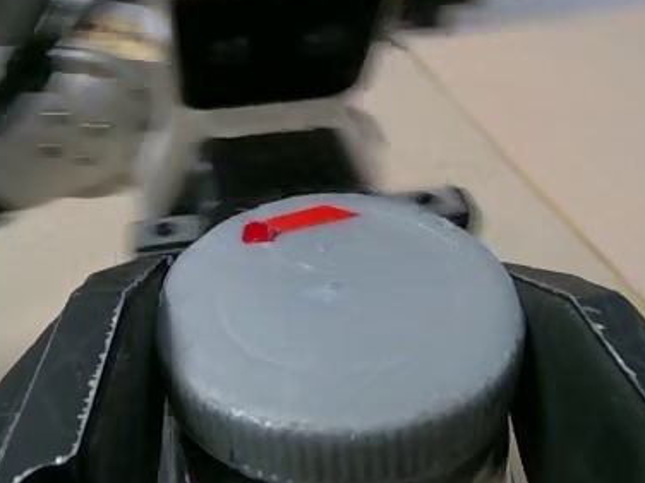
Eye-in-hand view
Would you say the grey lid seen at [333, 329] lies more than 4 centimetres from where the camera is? Yes
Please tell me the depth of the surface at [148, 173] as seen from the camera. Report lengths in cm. Estimated at 17 centimetres.
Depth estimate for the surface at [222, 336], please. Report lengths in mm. The camera is 81 millimetres from the surface at [222, 336].
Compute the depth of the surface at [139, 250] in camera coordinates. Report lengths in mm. I'd estimate 136 millimetres.
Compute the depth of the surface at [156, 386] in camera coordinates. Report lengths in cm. Close to 8 centimetres.
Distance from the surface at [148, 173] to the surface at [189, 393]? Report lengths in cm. It comes to 10 centimetres.
